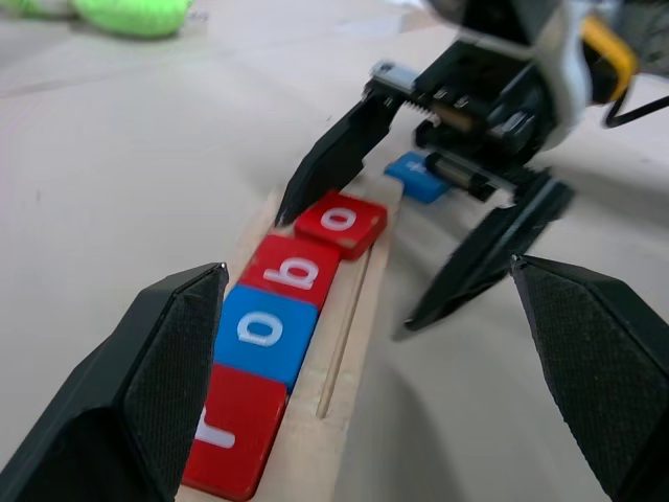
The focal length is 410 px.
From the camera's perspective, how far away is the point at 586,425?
0.239ft

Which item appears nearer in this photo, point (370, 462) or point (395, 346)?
point (370, 462)

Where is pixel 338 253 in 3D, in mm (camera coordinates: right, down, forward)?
(1, 1, 168)

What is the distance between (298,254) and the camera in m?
0.163

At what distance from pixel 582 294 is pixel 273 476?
88 mm

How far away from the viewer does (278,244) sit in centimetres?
16.7

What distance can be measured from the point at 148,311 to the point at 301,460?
0.067m

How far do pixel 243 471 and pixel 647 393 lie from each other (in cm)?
9.0

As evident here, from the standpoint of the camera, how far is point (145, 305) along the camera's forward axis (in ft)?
0.238

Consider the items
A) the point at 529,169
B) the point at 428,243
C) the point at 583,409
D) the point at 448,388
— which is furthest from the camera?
the point at 428,243

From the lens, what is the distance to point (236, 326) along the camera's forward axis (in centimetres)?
13.4

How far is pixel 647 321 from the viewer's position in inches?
2.61

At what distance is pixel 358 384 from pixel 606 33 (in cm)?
17.3

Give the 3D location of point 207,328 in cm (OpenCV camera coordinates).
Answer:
(-2.8, 1.7, 8.9)

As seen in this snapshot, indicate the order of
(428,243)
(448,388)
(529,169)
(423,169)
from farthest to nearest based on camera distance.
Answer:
(423,169)
(428,243)
(529,169)
(448,388)

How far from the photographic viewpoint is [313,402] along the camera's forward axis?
0.414ft

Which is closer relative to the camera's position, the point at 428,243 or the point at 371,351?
the point at 371,351

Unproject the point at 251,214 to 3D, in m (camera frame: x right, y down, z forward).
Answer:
(-0.039, -0.017, 0.193)

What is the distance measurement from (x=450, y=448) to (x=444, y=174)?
0.368ft

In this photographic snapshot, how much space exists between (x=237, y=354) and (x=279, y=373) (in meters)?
0.015

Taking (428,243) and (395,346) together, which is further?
(428,243)

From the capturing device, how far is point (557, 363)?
83 mm

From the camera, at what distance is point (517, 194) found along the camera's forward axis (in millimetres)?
159
